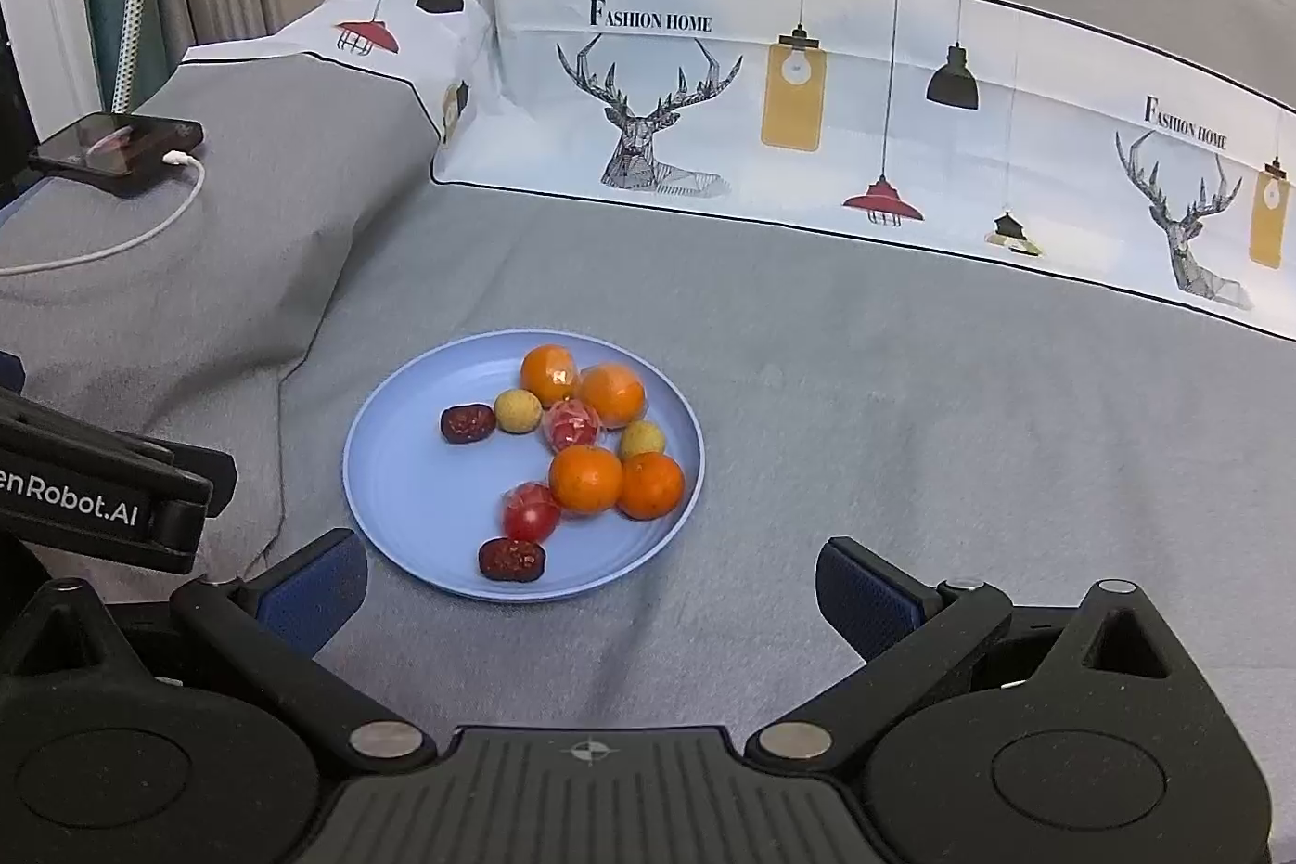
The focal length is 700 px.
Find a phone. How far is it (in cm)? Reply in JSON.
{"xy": [106, 149], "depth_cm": 36.9}
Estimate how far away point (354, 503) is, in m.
0.342
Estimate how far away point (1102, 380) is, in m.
0.438
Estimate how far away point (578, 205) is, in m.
0.629
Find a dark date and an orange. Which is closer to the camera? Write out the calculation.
Dark date: pixel (471, 421), depth ≈ 40.0 cm
Orange: pixel (585, 476), depth ≈ 34.2 cm
Compare the depths: 34.2 < 40.0
Answer: orange
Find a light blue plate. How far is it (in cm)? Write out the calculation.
Pixel: (425, 497)
Opposite edges: (342, 466), (703, 466)
Apparent span = 703 − 342 = 361 px
Real span ≈ 19.9 cm
Depth = focal length × real span ÷ apparent span = 700 × 19.9 ÷ 361 = 38.6 cm
